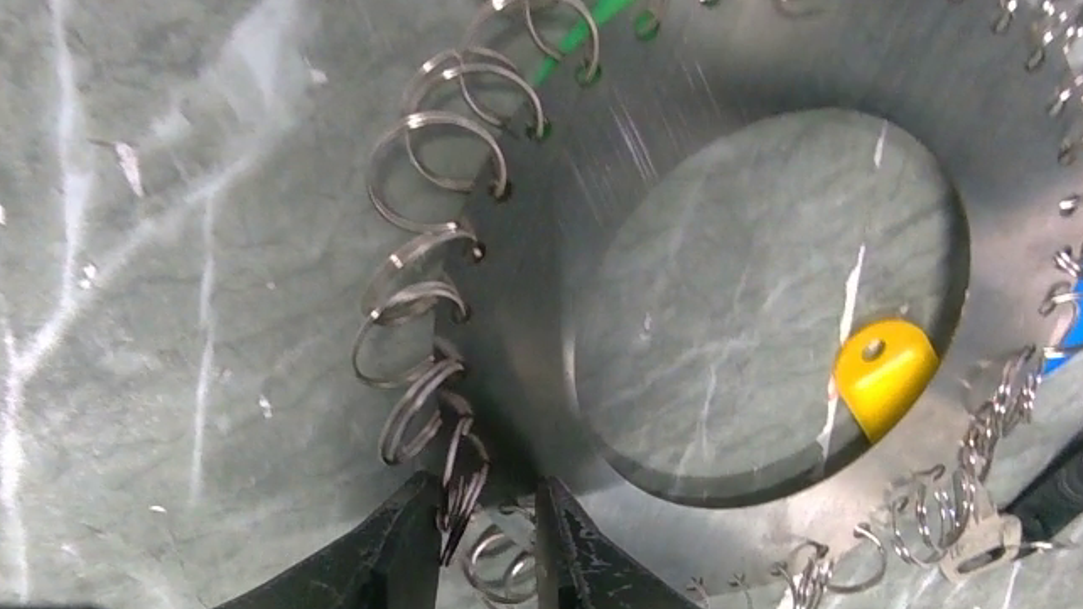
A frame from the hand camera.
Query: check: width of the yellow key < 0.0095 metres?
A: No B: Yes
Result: A
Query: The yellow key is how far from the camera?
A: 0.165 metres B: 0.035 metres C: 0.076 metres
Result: A
